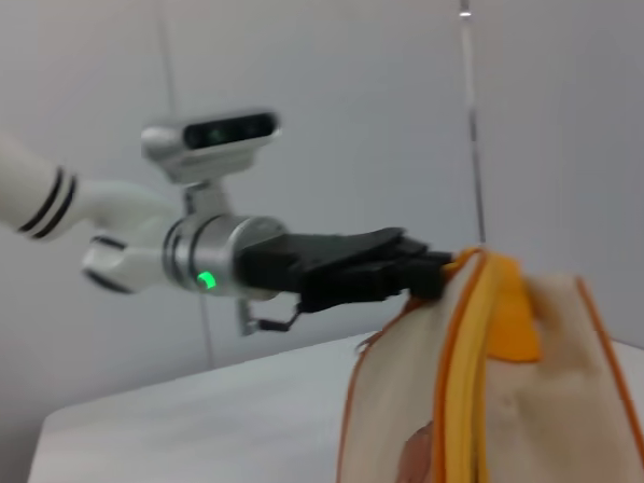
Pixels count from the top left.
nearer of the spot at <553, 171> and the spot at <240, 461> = spot at <240, 461>
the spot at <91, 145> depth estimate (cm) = 75
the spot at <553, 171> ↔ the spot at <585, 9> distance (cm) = 19
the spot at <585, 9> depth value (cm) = 74
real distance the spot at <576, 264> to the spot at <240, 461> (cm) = 48
